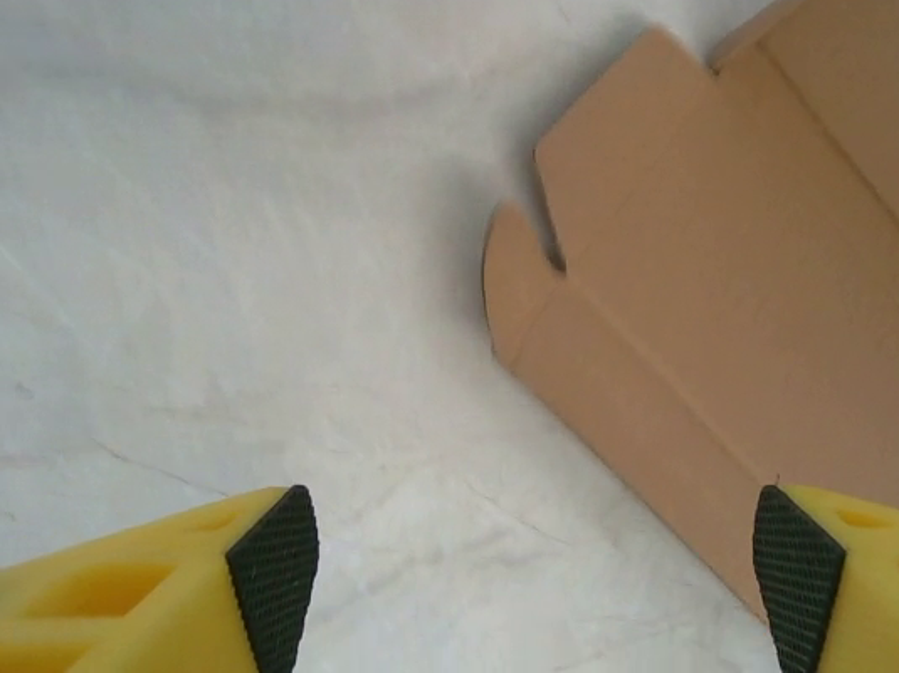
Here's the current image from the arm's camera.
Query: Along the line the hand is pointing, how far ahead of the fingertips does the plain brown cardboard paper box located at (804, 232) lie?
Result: 10.6 in
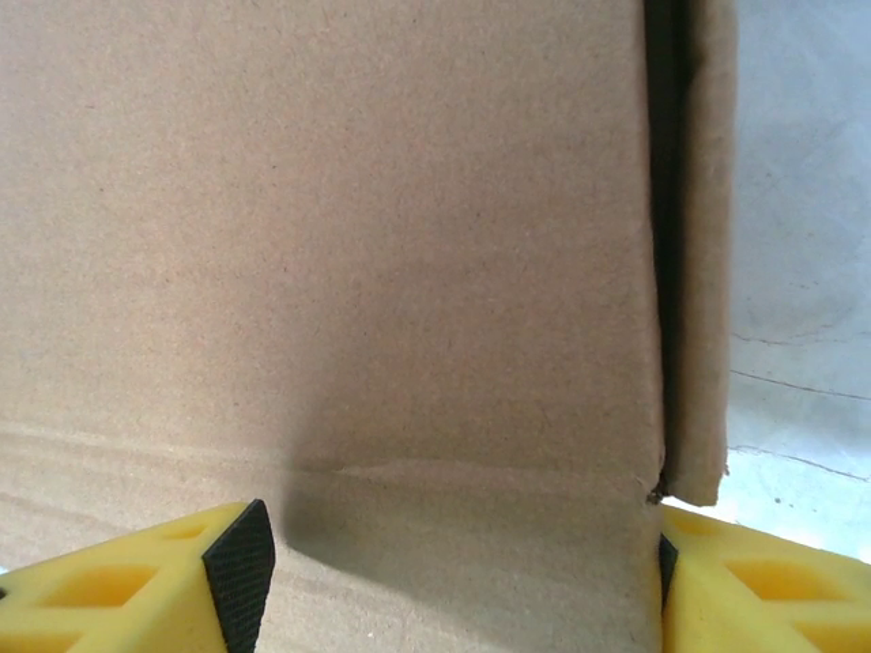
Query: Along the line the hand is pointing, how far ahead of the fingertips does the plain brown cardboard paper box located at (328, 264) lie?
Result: 0.5 in
